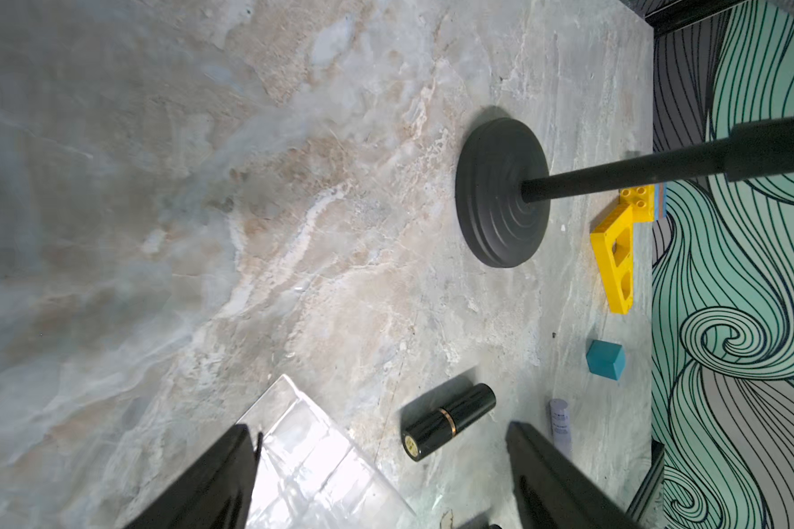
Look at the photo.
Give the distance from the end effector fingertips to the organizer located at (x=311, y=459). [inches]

3.6 in.

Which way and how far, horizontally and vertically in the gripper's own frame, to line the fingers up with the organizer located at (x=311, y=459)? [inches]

Left: 1.5 in / down: 2.9 in.

